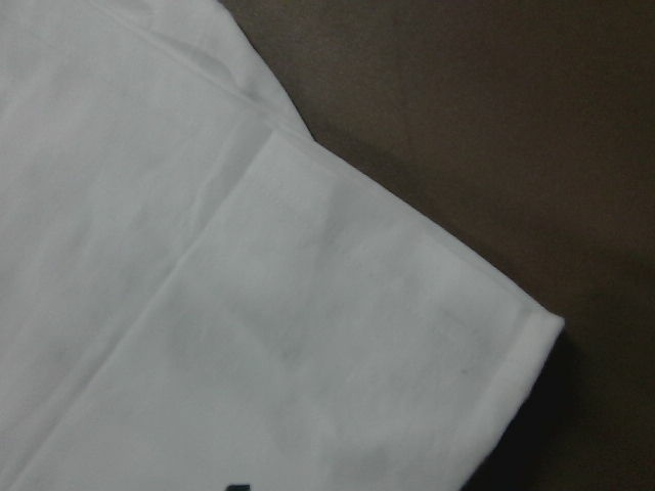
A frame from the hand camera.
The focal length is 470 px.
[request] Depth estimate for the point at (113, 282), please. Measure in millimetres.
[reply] Estimated at 192 millimetres.
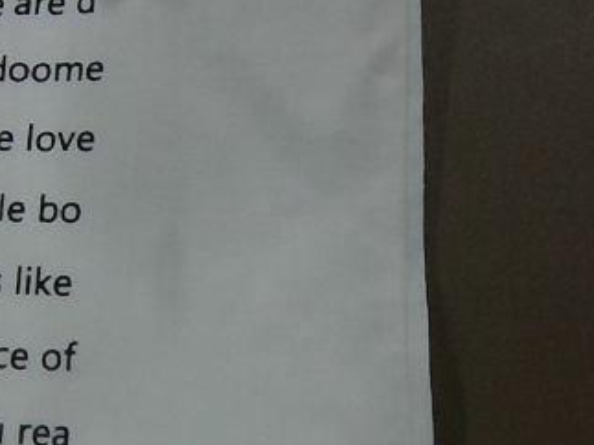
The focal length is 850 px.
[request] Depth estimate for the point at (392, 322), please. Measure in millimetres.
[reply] Estimated at 239 millimetres.
